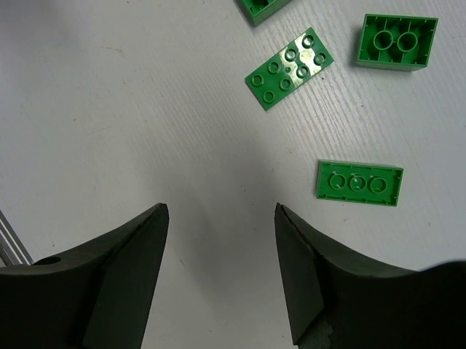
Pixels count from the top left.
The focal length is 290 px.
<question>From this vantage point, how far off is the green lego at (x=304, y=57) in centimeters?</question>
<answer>22.0 centimeters</answer>
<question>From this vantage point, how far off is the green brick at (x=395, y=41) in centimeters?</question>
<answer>19.8 centimeters</answer>
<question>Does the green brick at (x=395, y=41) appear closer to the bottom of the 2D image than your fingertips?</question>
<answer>no</answer>
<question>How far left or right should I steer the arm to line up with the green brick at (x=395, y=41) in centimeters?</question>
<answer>right: 12.0 centimeters</answer>
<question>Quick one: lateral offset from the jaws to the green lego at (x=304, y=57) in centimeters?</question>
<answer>right: 6.1 centimeters</answer>
